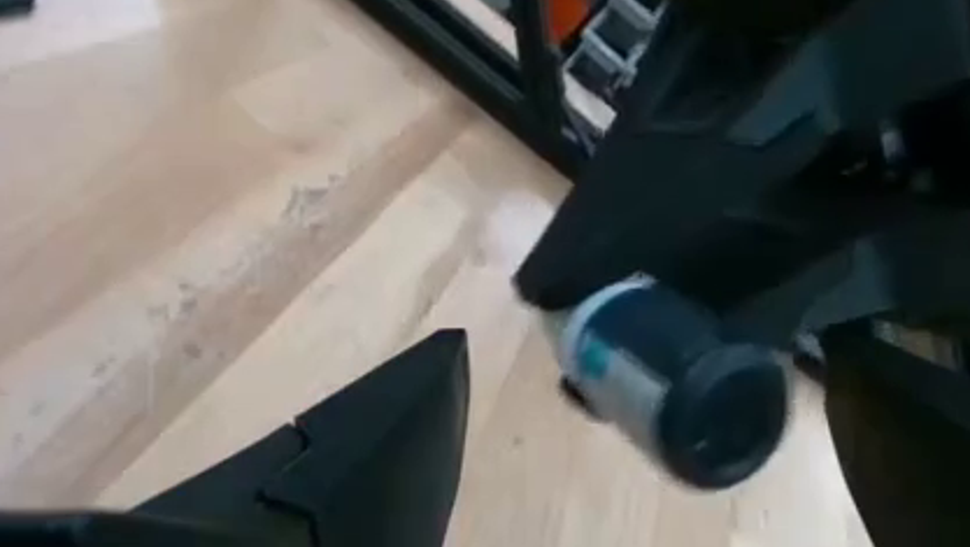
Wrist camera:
### whats the distance to the bottle at <666, 378> from the gripper fingers
Give it in millimetres.
25 mm

